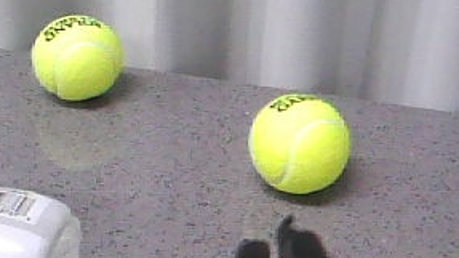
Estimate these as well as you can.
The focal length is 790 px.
Question: narrower than 13 cm, the Wilson tennis ball at (75, 53)?
Answer: yes

Question: Checking: how far is the Wilson tennis ball at (75, 53) from my camera right now? [centimeters]
Answer: 58.9

